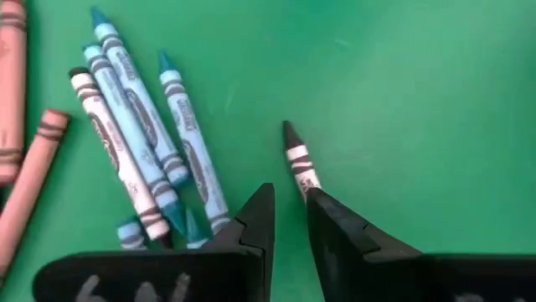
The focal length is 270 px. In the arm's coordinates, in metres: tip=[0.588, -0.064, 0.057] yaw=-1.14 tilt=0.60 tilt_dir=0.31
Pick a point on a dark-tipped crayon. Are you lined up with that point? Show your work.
Dark-tipped crayon: at (298, 159)
Going straight down, the gripper lands at: (292, 200)
Gap right in the image: about 0.002 m
Gap up in the image: about 0.017 m
Image right, in the arm's axes = (cos(yaw), sin(yaw)) = (cos(-1.14), sin(-1.14)) = (0.418, -0.909)
Image up, in the arm's axes = (-sin(yaw), cos(yaw)) = (0.909, 0.418)
Move = gap right * image right + gap up * image up = 0.002 * (0.418, -0.909) + 0.017 * (0.909, 0.418) = (0.016, 0.005) m
Goal = tip + move = (0.588, -0.064) + (0.016, 0.005) = (0.604, -0.059) m
Length of the move = sqrt(0.016^2 + 0.005^2) = 0.017 m
Lined up (within 0.02 m)? 0.017 < 0.02, so yes
